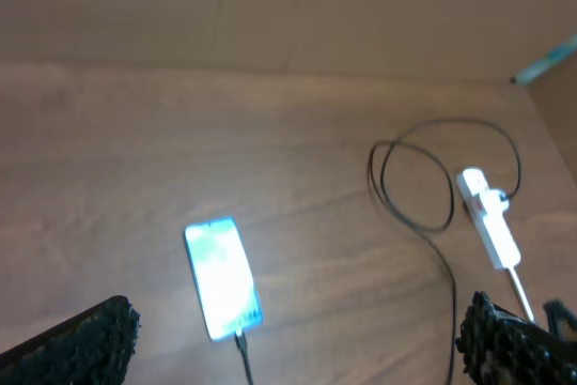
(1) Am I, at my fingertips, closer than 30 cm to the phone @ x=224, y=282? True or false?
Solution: false
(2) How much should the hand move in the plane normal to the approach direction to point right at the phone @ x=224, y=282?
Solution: left: 11.3 cm; down: 25.4 cm
